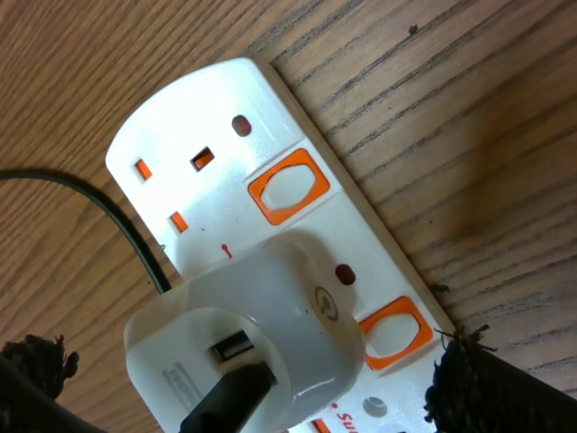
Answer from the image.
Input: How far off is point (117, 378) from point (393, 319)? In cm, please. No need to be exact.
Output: Approximately 16 centimetres
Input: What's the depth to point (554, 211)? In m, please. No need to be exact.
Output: Approximately 0.12 metres
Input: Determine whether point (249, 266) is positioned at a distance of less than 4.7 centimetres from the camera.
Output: Nope
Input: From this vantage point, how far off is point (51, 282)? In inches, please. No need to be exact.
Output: Approximately 8 inches
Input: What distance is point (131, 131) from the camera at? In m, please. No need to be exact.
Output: Approximately 0.13 metres
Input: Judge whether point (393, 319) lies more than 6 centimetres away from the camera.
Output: Yep
